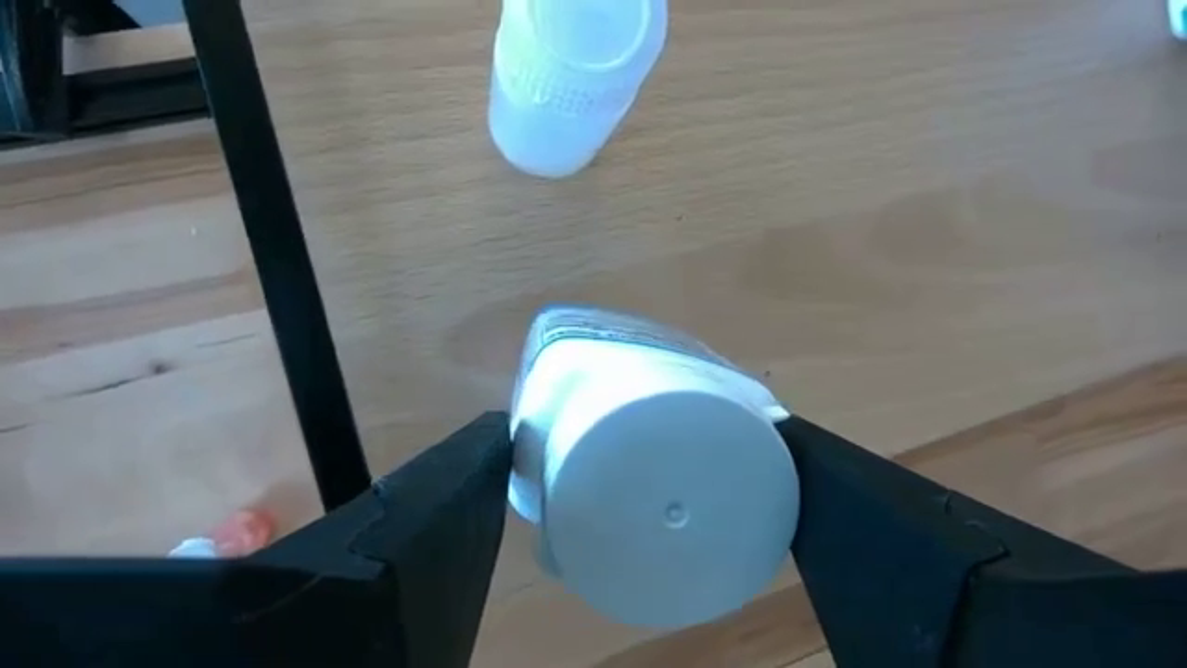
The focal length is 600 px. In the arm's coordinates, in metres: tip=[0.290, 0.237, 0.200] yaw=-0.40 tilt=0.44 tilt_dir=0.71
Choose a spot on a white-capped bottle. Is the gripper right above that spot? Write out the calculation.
White-capped bottle: pixel (650, 492)
Spot straight below the gripper: (653, 444)
Offset right in the picture ~ -0.009 m
Offset up in the picture ~ -0.003 m
Picture right, in the arm's axes = (cos(yaw), sin(yaw)) = (cos(-0.40), sin(-0.40)) = (0.921, -0.389)
Picture up, in the arm's axes = (-sin(yaw), cos(yaw)) = (0.389, 0.921)
Move = offset right * picture right + offset up * picture up = -0.009 * (0.921, -0.389) + (-0.003) * (0.389, 0.921) = (-0.009, 0.001) m
Goal = tip + move = (0.290, 0.237) + (-0.009, 0.001) = (0.281, 0.238) m
Distance to move = sqrt((-0.009)**2 + 0.001**2) = 0.009 m
Lined up (within 0.02 m)? 0.009 < 0.02, so yes
